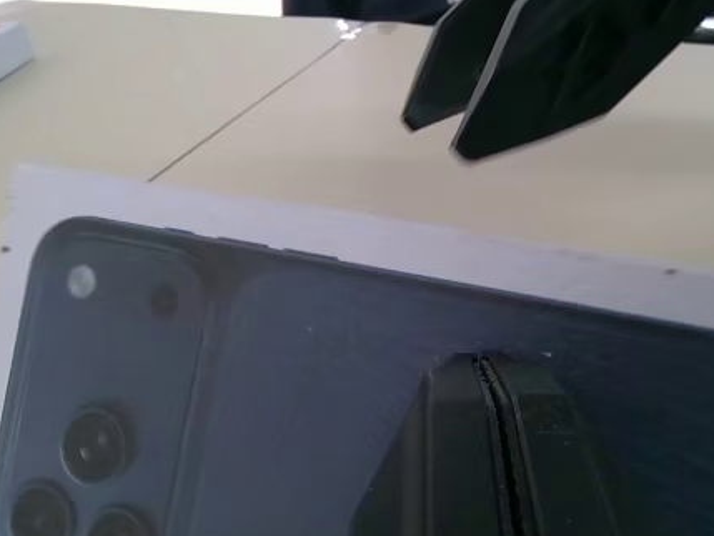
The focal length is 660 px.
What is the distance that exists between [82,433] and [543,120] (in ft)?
0.359

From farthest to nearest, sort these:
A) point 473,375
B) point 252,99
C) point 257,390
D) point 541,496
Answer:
point 252,99, point 257,390, point 473,375, point 541,496

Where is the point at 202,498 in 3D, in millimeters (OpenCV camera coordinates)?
(-28, 42, 119)

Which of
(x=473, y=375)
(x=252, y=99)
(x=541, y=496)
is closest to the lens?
(x=541, y=496)

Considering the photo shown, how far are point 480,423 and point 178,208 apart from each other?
0.267 ft

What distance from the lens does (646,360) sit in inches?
3.76

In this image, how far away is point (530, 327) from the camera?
0.103m

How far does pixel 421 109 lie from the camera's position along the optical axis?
0.577 feet

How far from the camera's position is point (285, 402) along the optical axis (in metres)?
0.116

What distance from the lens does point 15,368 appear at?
13.8 centimetres

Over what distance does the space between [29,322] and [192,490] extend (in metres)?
0.050

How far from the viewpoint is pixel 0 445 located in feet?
0.443

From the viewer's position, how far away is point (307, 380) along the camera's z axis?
11.5 centimetres

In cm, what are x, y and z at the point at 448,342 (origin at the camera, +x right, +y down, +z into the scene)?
(1.5, 1.2, 10.8)

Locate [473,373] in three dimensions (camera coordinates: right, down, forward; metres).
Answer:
(0.015, 0.014, 0.084)

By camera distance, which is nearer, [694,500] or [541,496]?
[541,496]

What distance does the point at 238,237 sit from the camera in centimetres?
12.5

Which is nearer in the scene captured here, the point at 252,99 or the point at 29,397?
the point at 29,397

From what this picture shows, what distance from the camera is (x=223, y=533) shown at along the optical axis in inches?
4.58

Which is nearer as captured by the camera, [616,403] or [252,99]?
[616,403]

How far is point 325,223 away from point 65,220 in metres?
0.056

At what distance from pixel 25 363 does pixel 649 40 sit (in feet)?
0.451

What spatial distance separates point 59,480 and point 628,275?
0.112 meters
